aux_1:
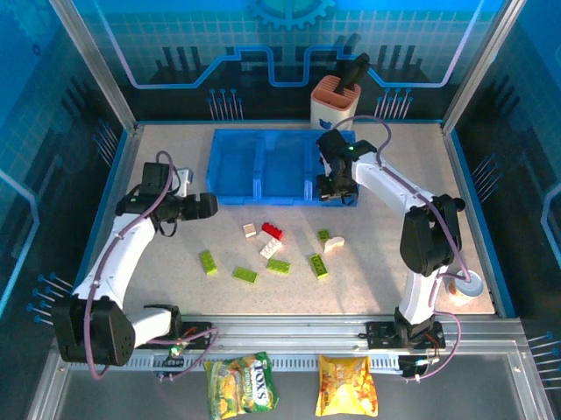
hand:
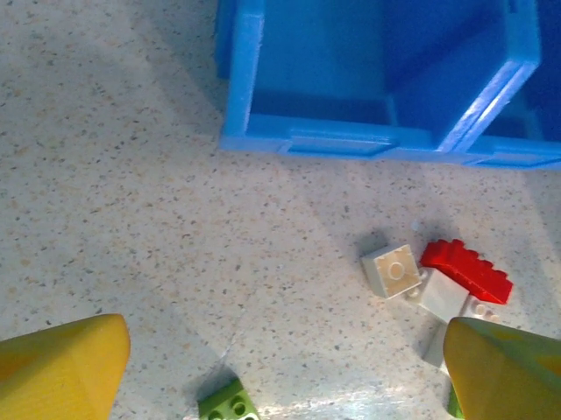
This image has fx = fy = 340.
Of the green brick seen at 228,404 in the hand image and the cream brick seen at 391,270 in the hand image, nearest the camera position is the green brick.
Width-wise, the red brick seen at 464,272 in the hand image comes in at three centimetres.
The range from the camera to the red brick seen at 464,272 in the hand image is twenty-six centimetres.
